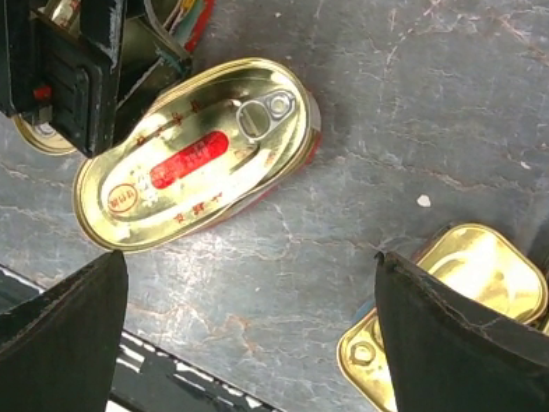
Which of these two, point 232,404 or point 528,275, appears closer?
point 528,275

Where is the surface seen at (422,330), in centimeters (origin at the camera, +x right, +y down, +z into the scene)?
(3.0, 2.5, 11.1)

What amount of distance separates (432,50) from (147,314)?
0.233 metres

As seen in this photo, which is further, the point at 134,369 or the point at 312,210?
the point at 134,369

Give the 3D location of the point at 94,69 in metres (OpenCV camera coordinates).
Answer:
(-0.069, -0.052, 0.205)

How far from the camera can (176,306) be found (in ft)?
1.122

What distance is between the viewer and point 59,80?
0.729 ft

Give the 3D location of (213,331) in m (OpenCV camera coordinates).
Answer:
(-0.038, 0.078, 0.338)

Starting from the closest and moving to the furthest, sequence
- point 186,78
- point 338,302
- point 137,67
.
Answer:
point 137,67 < point 186,78 < point 338,302

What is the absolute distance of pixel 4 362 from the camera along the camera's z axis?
7.6 cm

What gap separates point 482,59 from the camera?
296 mm

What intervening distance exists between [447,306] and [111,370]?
0.262 feet

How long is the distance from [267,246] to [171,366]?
0.332 feet

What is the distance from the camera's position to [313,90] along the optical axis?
317 mm

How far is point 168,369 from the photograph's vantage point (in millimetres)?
345

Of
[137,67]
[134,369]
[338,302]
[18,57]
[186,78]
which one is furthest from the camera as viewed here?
[134,369]

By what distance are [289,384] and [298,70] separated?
0.187 meters

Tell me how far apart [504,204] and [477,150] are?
1.30 inches

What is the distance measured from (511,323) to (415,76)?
0.228 m

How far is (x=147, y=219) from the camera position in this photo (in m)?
0.305

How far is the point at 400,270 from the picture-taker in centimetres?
13.1

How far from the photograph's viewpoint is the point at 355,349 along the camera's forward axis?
0.887 ft

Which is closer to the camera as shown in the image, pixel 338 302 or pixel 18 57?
pixel 18 57
